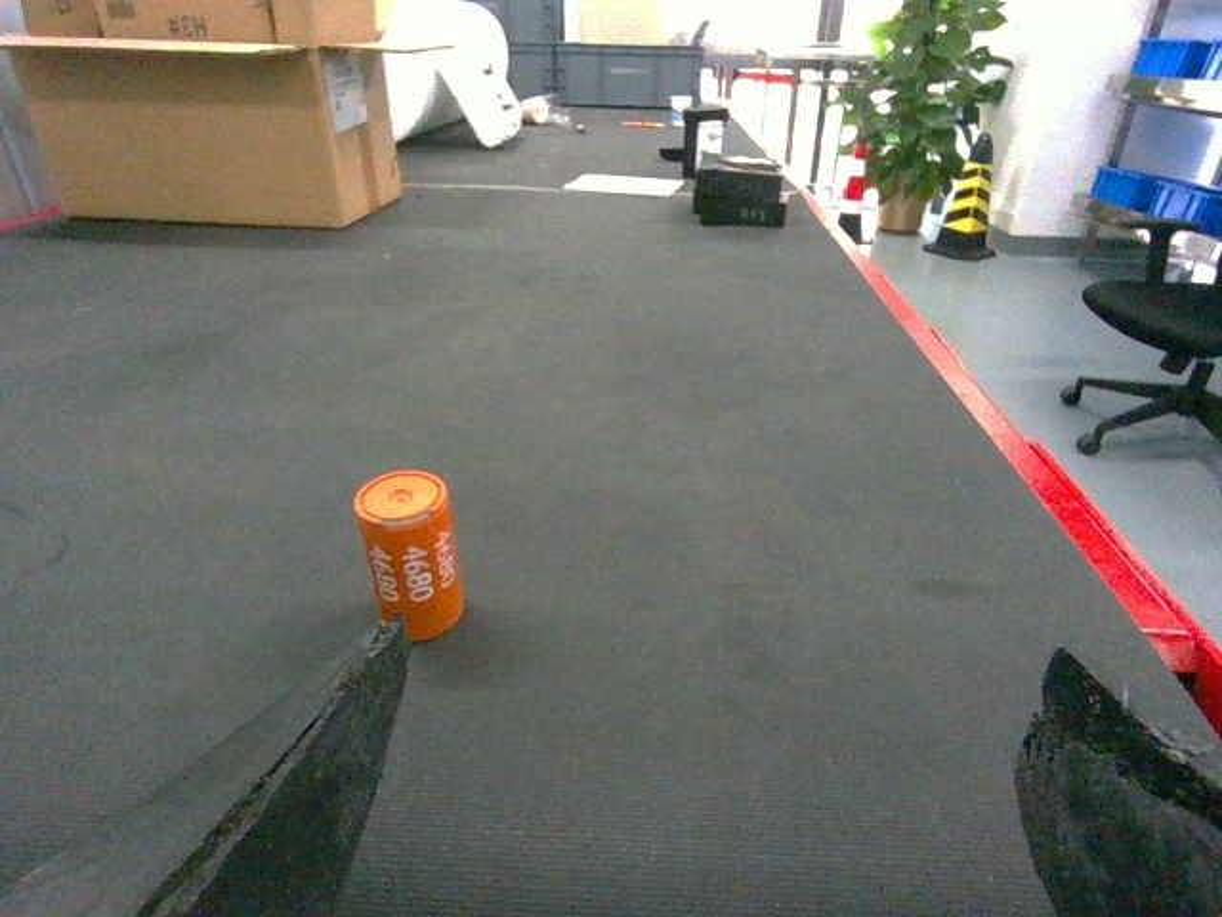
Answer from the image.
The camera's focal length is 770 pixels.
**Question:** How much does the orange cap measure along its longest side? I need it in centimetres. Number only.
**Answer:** 9.2

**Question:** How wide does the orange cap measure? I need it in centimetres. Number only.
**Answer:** 4.4

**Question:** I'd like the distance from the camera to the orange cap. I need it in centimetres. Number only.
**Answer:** 38.0

